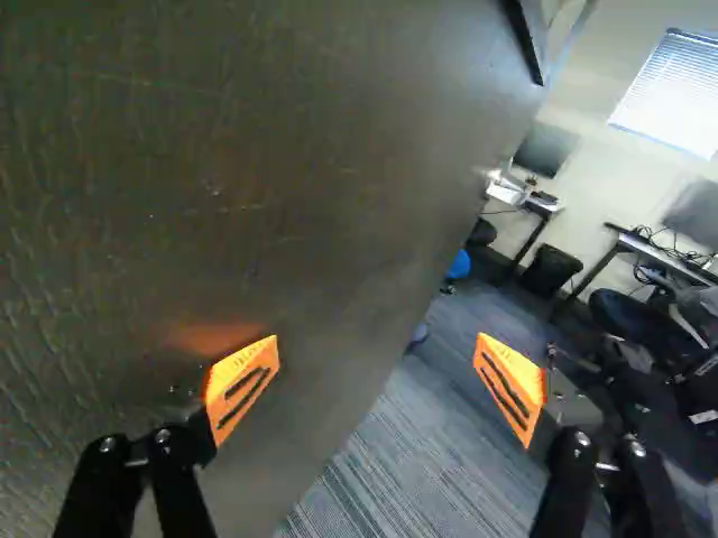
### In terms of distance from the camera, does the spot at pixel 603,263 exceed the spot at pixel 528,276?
No

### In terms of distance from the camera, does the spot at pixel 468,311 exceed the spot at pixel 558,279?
No

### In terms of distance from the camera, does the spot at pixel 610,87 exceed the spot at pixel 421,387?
Yes

